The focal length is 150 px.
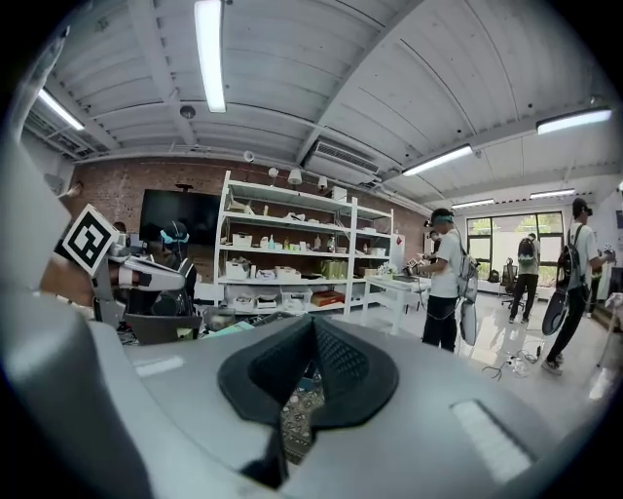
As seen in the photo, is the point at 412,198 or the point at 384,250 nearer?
the point at 384,250

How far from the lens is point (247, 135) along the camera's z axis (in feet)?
6.442

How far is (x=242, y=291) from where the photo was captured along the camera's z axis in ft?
7.182

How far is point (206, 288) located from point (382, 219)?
149.99 inches

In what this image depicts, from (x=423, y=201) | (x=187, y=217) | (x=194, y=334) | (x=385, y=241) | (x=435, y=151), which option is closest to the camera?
(x=194, y=334)

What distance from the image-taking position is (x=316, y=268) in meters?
2.583

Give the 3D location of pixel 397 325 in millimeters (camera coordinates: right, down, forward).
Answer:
(804, 768, 1209)

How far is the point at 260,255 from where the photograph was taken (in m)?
2.346

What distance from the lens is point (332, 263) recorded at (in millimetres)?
2184

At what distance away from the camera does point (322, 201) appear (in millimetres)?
2189

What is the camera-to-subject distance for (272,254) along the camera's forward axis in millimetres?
2425

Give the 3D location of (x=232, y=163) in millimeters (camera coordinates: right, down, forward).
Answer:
(-1429, -1432, 2148)

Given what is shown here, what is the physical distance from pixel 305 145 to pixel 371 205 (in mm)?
2040

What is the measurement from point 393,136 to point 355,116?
0.705m

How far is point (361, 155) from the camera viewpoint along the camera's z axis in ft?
7.664

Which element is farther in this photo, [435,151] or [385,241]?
[385,241]

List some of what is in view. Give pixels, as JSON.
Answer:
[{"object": "table", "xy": [297, 418]}]

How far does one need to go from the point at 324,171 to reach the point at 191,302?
106.84 inches
